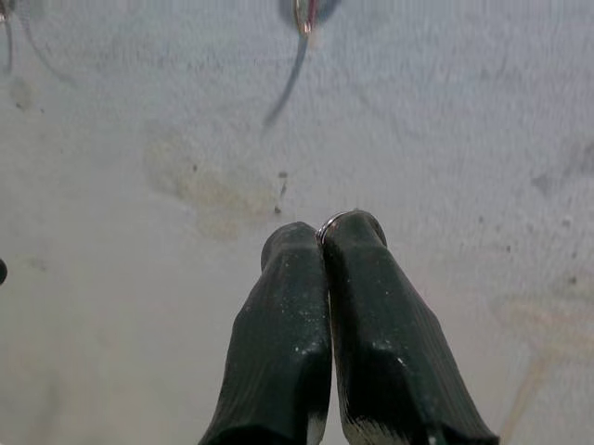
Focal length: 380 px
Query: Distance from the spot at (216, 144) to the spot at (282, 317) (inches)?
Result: 7.3 inches.
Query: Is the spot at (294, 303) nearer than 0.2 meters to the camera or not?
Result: Yes.
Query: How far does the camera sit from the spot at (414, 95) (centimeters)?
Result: 17.0 centimeters.
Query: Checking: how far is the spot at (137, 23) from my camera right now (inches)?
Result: 8.5 inches.
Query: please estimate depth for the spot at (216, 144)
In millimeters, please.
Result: 230 millimeters.
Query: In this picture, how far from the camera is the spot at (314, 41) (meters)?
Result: 0.179 meters.
